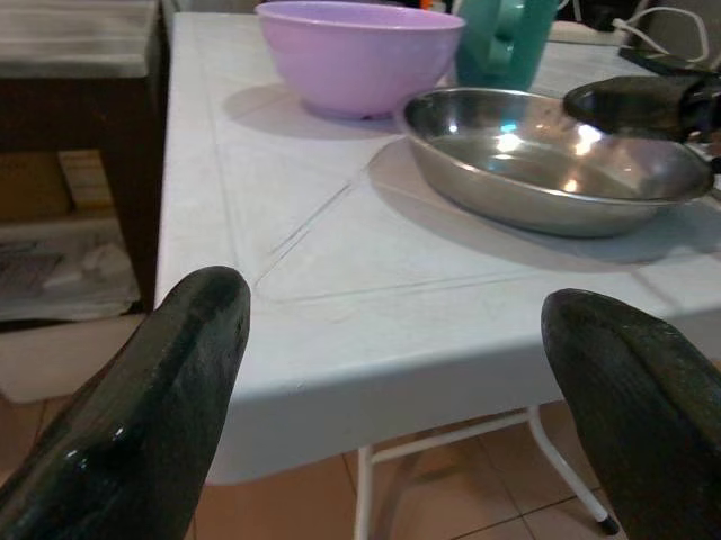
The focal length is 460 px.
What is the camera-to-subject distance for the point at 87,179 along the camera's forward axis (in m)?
0.968

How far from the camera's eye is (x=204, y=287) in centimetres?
8.6

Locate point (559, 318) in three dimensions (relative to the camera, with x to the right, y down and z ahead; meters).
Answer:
(0.040, 0.011, 0.094)

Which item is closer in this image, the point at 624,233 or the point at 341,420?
the point at 341,420

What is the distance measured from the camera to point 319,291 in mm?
173

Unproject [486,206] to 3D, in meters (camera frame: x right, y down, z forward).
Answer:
(0.059, -0.030, 0.222)

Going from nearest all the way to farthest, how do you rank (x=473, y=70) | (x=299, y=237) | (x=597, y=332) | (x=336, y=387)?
1. (x=597, y=332)
2. (x=336, y=387)
3. (x=299, y=237)
4. (x=473, y=70)

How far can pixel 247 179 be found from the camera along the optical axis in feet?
0.783

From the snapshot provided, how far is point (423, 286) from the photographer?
0.596 ft

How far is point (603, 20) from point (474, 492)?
0.887 m

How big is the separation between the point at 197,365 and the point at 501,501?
0.926 m

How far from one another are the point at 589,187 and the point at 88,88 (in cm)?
45.5

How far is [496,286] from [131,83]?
43.1cm

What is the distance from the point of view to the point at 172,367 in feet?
0.210

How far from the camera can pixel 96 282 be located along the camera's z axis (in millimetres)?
854

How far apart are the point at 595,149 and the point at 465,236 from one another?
133mm

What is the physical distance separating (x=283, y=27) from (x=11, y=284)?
0.819 meters

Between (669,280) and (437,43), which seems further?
(437,43)

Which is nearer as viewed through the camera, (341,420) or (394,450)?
(341,420)

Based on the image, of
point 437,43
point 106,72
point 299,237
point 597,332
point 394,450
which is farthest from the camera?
point 394,450

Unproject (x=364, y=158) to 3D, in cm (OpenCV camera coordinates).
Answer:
(0.0, -6.5, 27.1)

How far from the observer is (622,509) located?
7.2cm

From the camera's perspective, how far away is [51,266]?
86.9 centimetres
